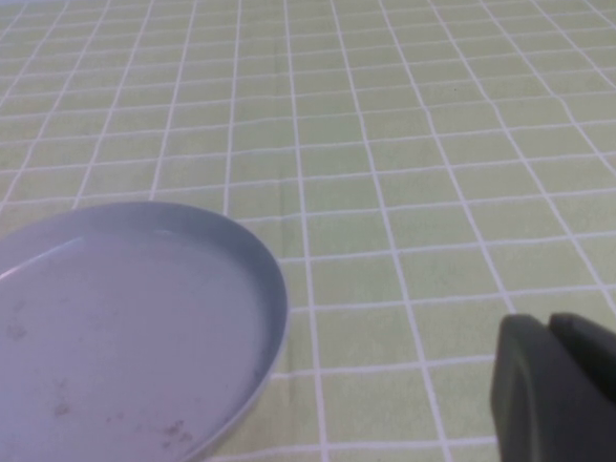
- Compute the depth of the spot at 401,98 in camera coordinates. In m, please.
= 0.517
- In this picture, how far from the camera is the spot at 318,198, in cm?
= 41.8
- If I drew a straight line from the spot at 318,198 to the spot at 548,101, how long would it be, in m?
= 0.213
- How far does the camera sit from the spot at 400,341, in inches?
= 12.7
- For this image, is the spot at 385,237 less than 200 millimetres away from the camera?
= no
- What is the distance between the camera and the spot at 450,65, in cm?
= 55.7
